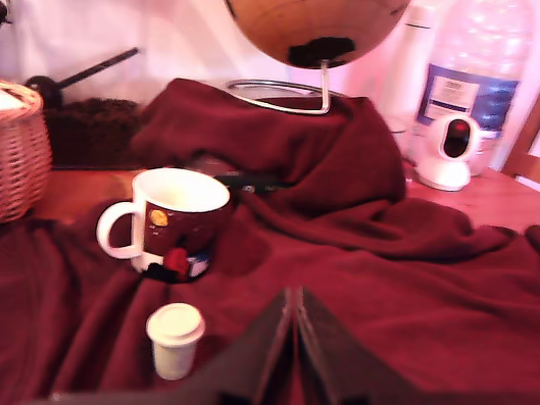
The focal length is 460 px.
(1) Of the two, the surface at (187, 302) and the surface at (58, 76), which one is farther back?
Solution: The surface at (58, 76)
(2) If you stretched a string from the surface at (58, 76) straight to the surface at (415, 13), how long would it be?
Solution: About 0.542 m
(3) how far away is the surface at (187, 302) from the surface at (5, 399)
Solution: About 0.144 m
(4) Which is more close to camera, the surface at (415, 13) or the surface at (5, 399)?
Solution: The surface at (5, 399)
